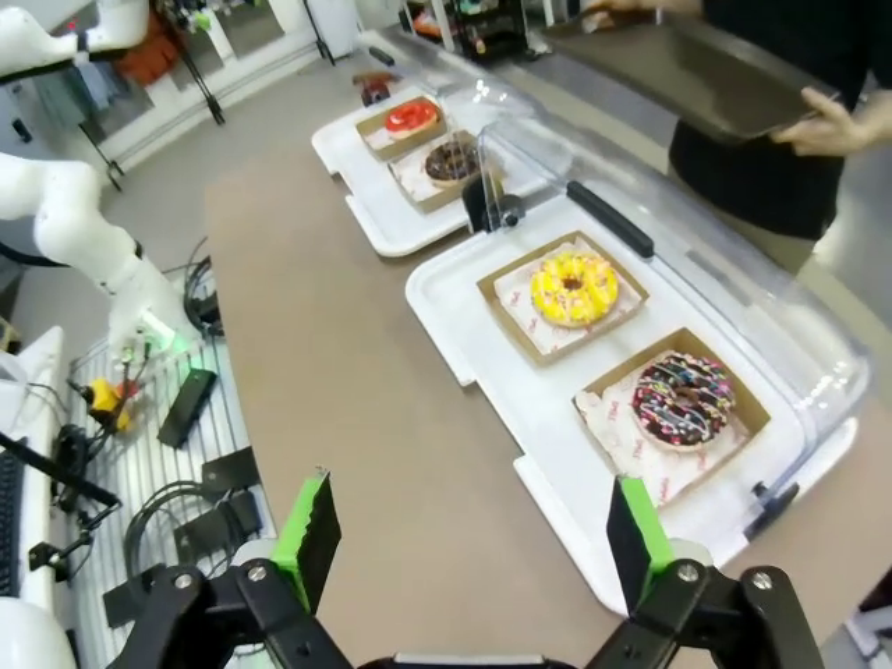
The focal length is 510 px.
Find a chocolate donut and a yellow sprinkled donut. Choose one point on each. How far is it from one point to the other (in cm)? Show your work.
Chocolate donut: at (453, 160), depth ≈ 72.0 cm
Yellow sprinkled donut: at (574, 286), depth ≈ 54.2 cm
Difference across the image ≈ 24.8 cm
Depth difference = 72.0 − 54.2 = 17.8 cm
Distance = √(difference across the image² + depth difference²) = √(24.8² + 17.8²) = 30.5 cm
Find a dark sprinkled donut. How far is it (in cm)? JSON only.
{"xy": [683, 400], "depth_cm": 41.5}
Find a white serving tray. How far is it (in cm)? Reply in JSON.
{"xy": [565, 473], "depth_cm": 44.3}
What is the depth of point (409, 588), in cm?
41.8
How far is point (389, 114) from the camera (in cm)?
85.4
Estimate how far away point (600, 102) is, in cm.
228.0
